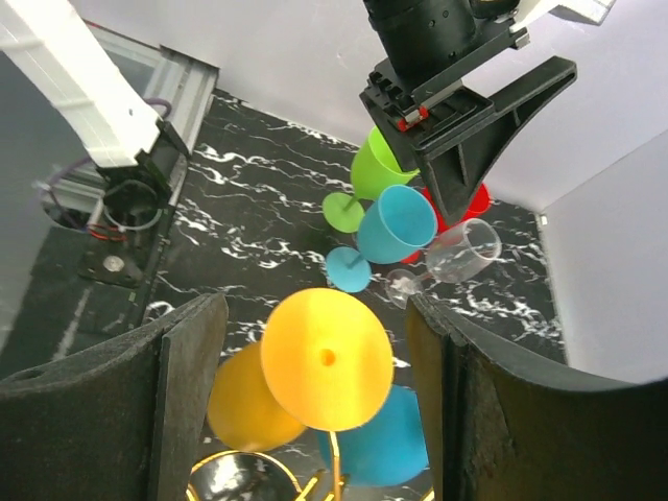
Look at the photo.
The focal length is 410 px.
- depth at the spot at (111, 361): 8 centimetres
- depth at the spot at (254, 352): 28 centimetres
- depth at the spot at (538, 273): 80 centimetres
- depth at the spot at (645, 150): 73 centimetres
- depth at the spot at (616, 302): 71 centimetres
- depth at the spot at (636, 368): 65 centimetres
